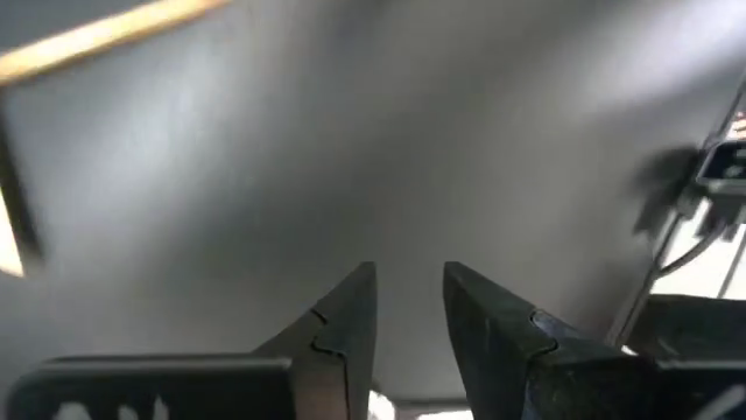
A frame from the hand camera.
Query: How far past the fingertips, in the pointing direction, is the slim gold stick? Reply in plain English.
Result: 10.4 cm in the pointing direction.
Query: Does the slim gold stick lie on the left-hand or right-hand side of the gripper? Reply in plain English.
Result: Hmm, left.
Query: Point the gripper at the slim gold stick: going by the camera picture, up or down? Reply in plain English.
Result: Move up in the image.
